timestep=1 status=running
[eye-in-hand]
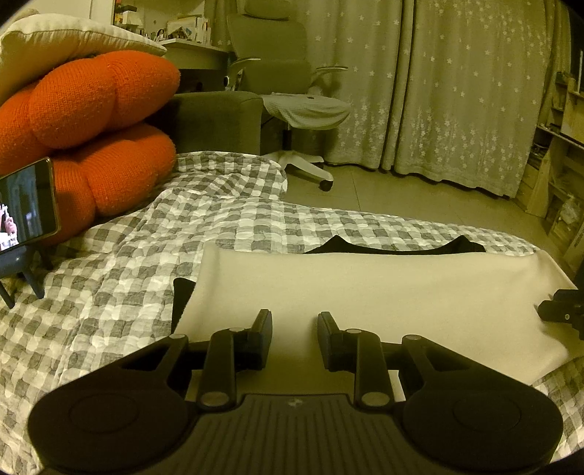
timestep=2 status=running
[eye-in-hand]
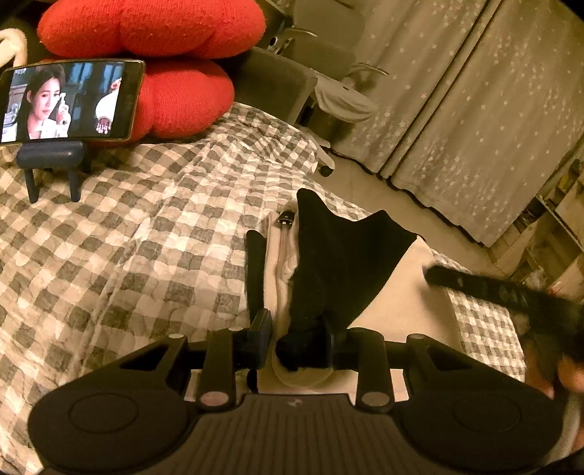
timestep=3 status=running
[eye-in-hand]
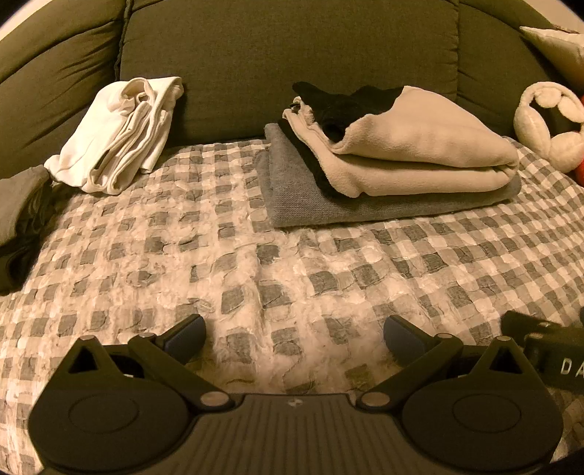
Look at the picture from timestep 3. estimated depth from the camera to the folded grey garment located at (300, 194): 20 centimeters
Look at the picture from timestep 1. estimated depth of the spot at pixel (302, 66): 139 centimeters
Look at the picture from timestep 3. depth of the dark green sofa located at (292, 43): 29 centimeters
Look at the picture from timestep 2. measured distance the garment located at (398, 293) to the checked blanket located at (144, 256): 20 centimeters
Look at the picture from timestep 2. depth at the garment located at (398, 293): 20 centimeters
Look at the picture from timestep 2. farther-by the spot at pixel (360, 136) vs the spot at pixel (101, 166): 149 centimeters
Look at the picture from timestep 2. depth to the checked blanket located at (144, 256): 19 centimeters
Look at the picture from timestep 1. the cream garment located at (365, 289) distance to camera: 20 centimeters
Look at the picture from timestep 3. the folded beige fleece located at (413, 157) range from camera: 17 centimeters
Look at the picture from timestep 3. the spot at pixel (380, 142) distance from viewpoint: 16 centimeters
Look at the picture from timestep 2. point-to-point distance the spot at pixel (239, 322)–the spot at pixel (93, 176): 22 centimeters
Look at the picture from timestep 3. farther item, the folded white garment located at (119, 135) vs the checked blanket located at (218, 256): the folded white garment
